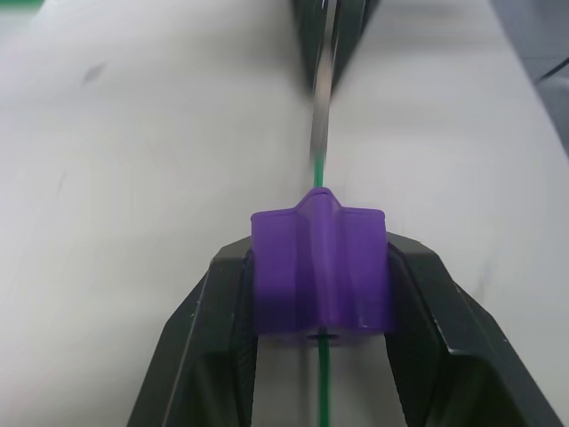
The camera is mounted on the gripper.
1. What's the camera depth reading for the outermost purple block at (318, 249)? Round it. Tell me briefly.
I'd say 3 inches.
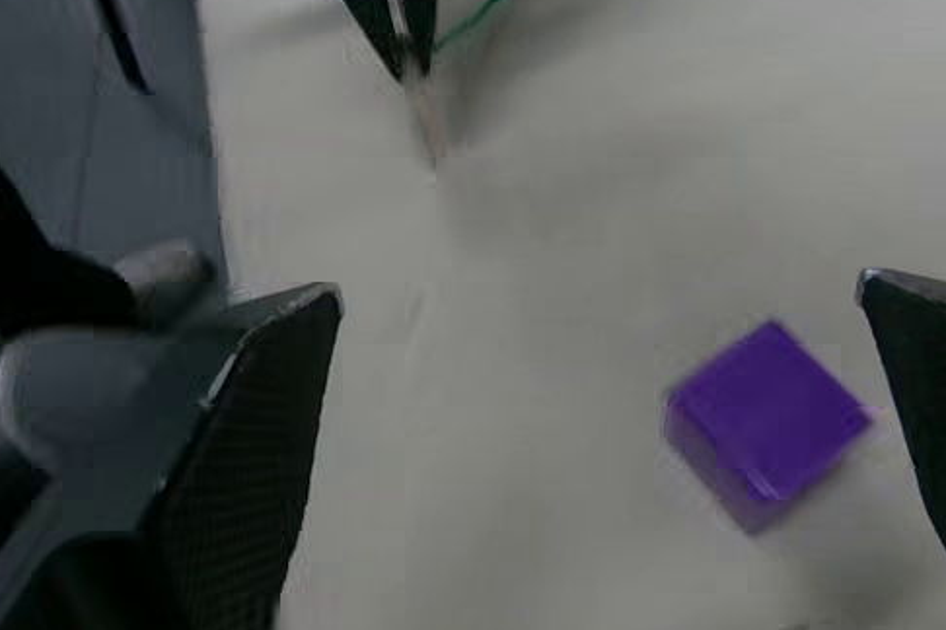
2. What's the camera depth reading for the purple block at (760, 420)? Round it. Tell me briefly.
I'd say 6 inches.
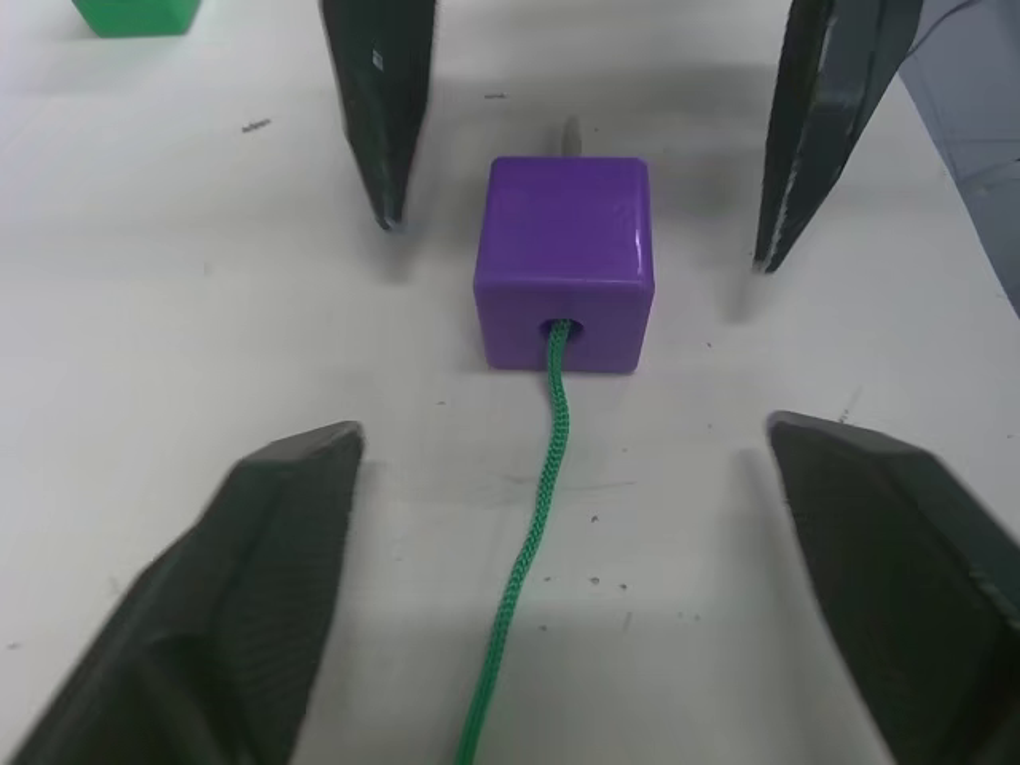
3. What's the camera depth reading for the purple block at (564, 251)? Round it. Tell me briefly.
I'd say 4 inches.
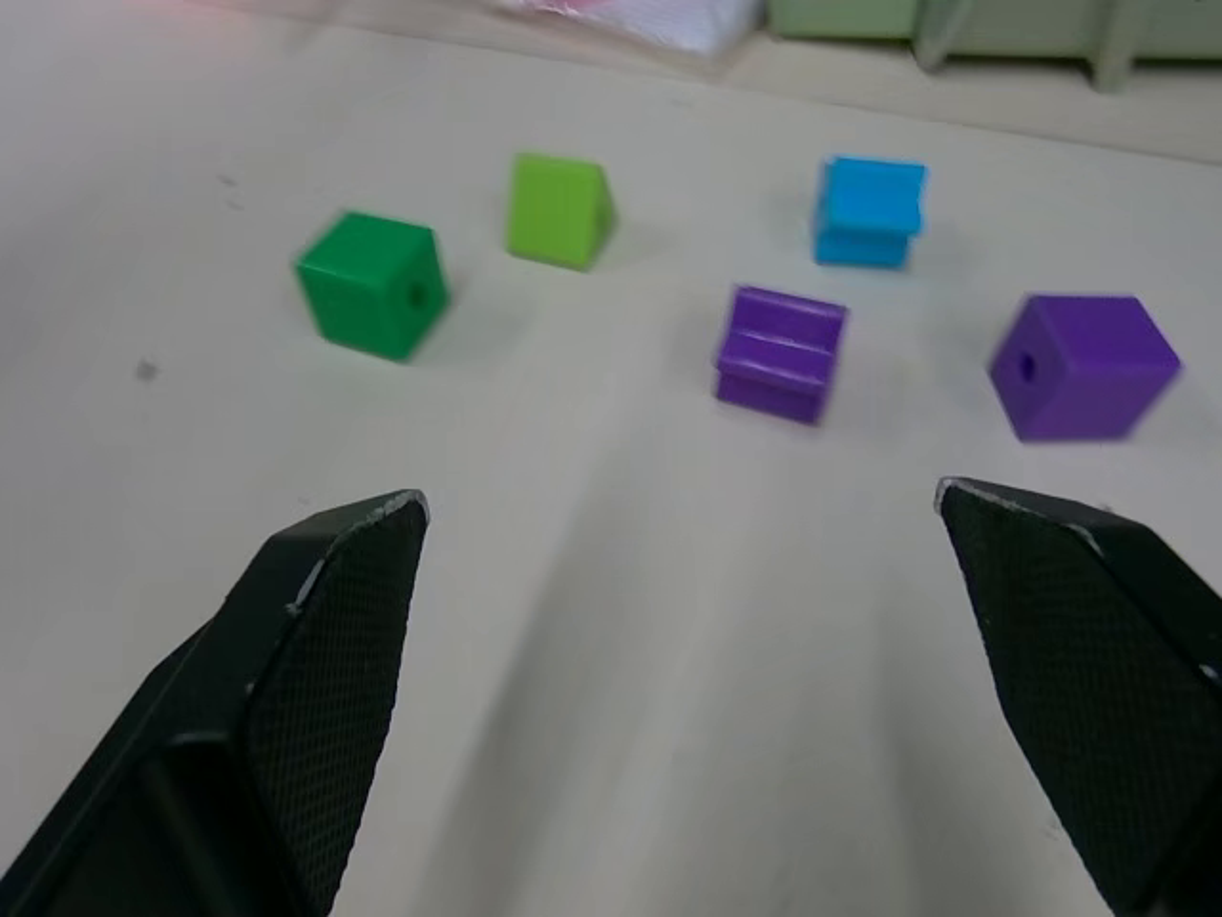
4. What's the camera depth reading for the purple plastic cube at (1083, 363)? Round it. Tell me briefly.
I'd say 7 inches.
